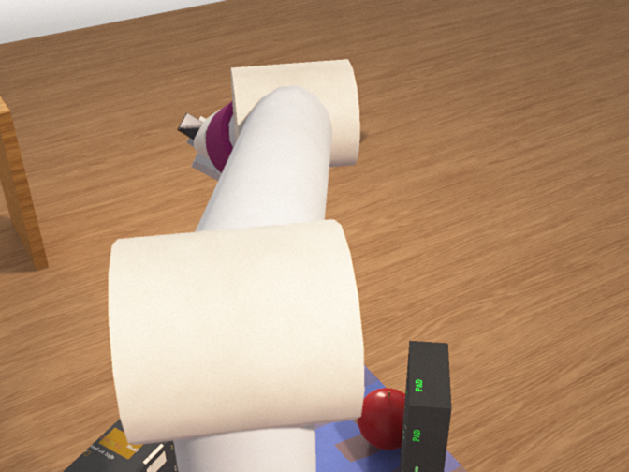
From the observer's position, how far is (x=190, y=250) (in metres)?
0.264

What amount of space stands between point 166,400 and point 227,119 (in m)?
0.379

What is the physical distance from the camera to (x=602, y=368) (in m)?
2.282

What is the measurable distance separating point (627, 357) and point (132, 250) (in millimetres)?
2311

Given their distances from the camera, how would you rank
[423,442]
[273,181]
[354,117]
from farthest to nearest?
[423,442] → [354,117] → [273,181]

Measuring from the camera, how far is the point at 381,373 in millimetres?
2271

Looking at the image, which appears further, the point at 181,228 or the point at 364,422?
the point at 181,228

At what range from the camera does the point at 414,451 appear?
0.731 m

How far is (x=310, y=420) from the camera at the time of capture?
268 mm

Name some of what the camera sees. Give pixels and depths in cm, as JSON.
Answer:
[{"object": "box", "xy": [426, 407], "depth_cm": 69.7}]

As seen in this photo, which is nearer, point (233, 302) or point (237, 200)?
point (233, 302)

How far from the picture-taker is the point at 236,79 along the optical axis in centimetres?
51.1

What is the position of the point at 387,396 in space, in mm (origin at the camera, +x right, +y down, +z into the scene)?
(82, 178, 859)

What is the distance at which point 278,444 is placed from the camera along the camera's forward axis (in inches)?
11.11

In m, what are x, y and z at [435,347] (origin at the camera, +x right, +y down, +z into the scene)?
(0.119, 0.110, 0.761)

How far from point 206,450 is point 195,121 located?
459mm

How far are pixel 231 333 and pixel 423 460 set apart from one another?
536 millimetres

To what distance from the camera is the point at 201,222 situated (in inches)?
13.22
